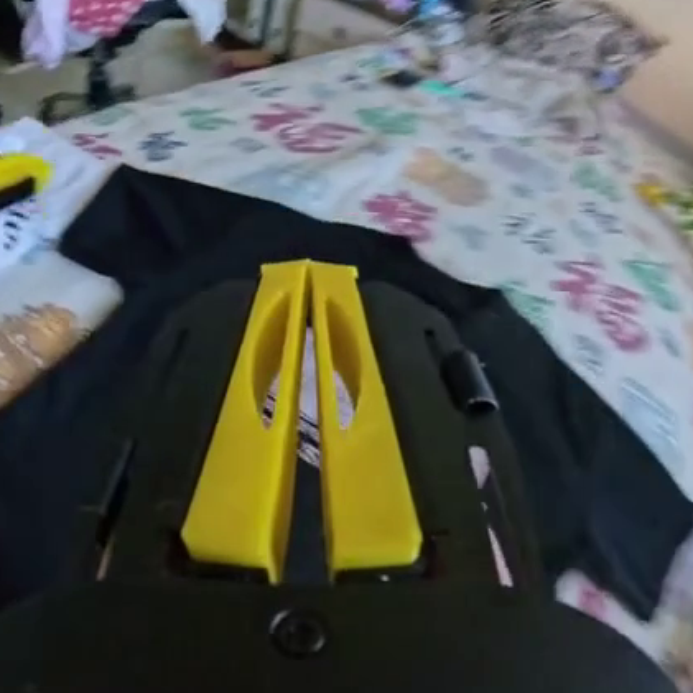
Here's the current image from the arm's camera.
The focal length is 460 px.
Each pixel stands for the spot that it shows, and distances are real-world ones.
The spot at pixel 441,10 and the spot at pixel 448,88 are 0.60 meters apart.
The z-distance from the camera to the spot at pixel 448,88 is 1.21 meters.
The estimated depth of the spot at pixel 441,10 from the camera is 1.47 meters.
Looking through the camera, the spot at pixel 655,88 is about 1.39 meters away.
